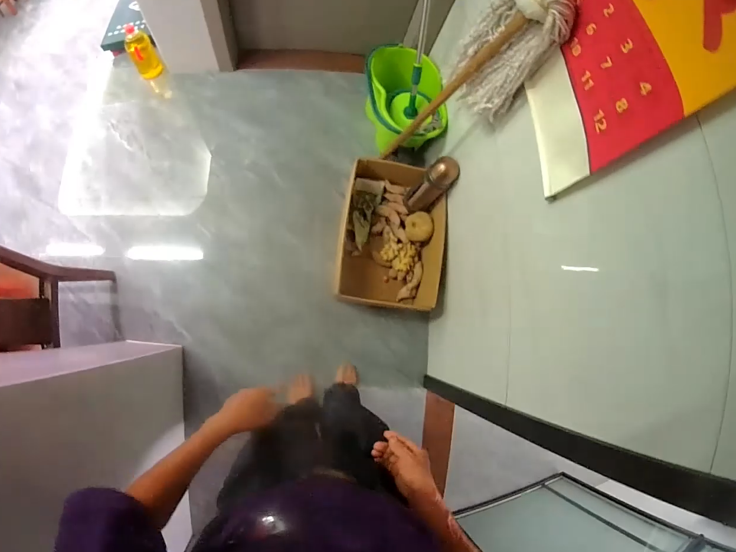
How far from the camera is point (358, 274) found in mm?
1326

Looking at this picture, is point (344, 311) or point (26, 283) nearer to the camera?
point (26, 283)

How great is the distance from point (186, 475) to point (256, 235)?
101.4 centimetres

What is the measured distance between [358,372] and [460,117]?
0.96 meters

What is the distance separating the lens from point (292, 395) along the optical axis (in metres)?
1.20

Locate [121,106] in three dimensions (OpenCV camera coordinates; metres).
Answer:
(-1.103, -0.792, 1.253)

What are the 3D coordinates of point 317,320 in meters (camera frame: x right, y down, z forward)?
(-0.180, 0.159, 1.287)

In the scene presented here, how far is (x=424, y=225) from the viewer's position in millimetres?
1334

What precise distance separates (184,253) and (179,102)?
718mm

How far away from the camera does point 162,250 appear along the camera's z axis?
1212 millimetres

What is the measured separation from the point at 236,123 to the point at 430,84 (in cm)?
81.5

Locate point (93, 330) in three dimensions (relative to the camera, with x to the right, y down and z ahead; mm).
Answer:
(-1066, 228, 1121)

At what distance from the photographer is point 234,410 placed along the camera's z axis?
47.8 centimetres

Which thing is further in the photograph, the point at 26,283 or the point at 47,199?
the point at 47,199

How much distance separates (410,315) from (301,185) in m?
0.65

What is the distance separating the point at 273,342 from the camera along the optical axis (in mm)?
1240

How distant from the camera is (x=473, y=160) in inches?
43.98

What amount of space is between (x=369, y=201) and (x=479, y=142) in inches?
19.03

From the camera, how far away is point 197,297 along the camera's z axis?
1.22m

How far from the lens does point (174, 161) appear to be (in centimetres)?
128.7
